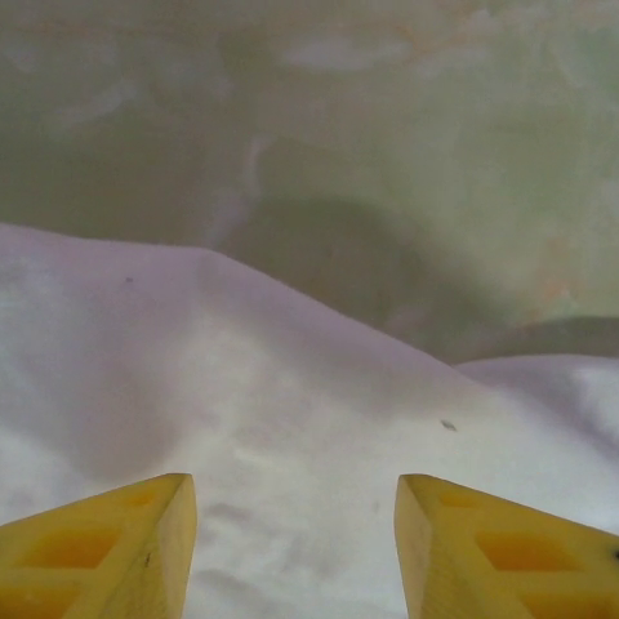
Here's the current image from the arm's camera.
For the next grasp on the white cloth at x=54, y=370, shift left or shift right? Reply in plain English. To line up with the white cloth at x=54, y=370, the gripper must shift left.
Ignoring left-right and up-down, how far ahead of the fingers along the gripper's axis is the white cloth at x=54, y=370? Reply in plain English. The forward offset of the white cloth at x=54, y=370 from the gripper's fingertips along the gripper's axis is 0.7 inches.
